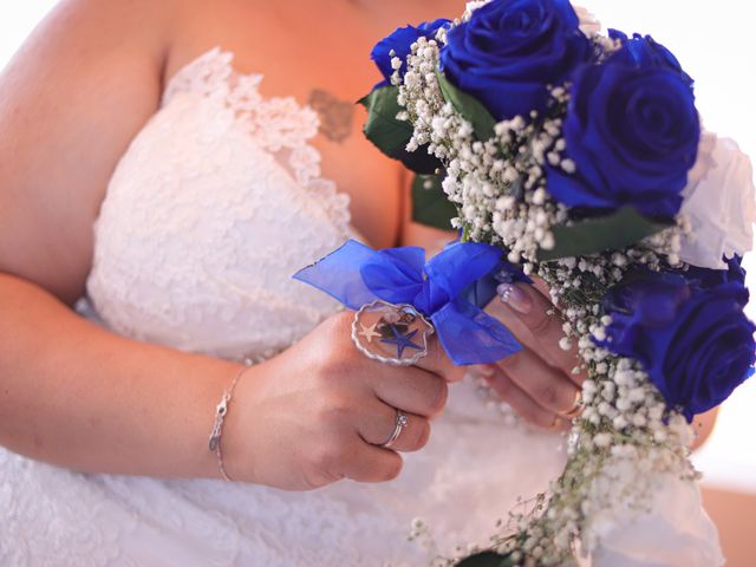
- width across the blue rose at 629,137: 2.7 inches
- width across the silver ring at 391,333: 1.6 inches
- the blue rose at 629,137 distance from viewpoint: 18.0 inches
- lens-to-silver ring at 391,333 distance: 22.6 inches
